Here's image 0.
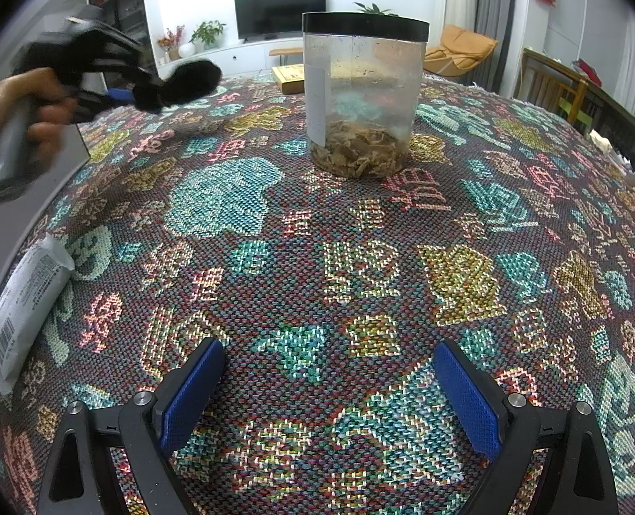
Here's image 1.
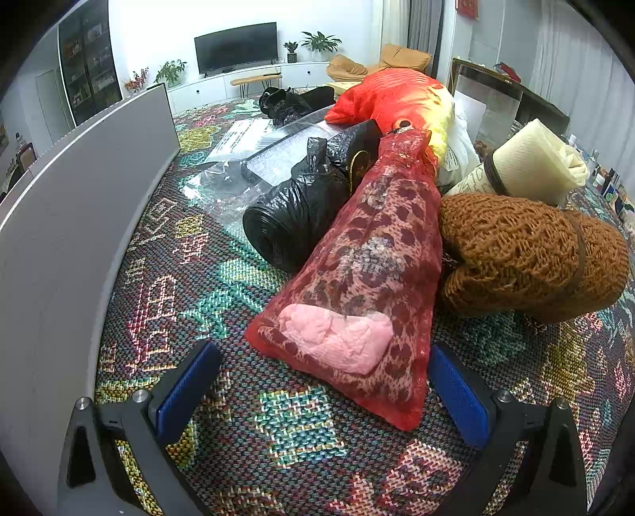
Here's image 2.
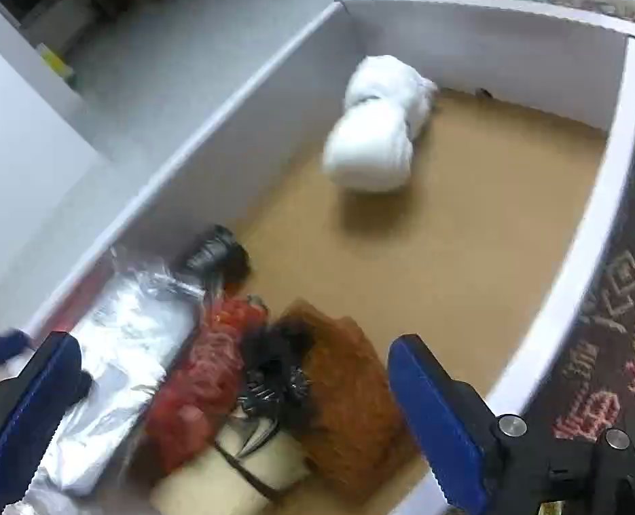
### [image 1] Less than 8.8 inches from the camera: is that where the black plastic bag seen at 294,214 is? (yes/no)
yes

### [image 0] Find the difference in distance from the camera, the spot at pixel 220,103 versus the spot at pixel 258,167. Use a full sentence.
Relative to the camera, the spot at pixel 220,103 is deeper than the spot at pixel 258,167 by 5.1 inches.

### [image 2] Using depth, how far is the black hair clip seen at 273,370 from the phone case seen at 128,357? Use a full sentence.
The Euclidean distance from the black hair clip seen at 273,370 to the phone case seen at 128,357 measures 3.8 inches.

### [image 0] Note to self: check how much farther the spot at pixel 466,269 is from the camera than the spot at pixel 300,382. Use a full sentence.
Measured from the camera, the spot at pixel 466,269 sits behind the spot at pixel 300,382 by 1.2 inches.

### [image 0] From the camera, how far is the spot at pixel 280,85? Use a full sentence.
The distance between the lens and the spot at pixel 280,85 is 12.8 inches.

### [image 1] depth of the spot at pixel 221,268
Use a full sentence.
The range from the camera to the spot at pixel 221,268 is 5.4 inches.

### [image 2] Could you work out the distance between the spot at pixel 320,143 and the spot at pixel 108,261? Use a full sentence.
Measured point to point, the spot at pixel 320,143 and the spot at pixel 108,261 are 9.4 inches apart.

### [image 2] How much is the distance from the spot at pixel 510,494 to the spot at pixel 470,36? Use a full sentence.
The distance of the spot at pixel 510,494 from the spot at pixel 470,36 is about 14.3 inches.

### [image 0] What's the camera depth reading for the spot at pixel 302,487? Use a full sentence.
The estimated depth of the spot at pixel 302,487 from the camera is 3.0 inches.

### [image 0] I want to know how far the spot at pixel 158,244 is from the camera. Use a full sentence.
The range from the camera to the spot at pixel 158,244 is 6.2 inches.

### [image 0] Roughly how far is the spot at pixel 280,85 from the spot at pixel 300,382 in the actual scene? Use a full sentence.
In the real scene, the spot at pixel 280,85 and the spot at pixel 300,382 are separated by 14.6 inches, point to point.

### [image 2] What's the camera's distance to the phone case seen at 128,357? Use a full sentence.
The range from the camera to the phone case seen at 128,357 is 9.9 inches.

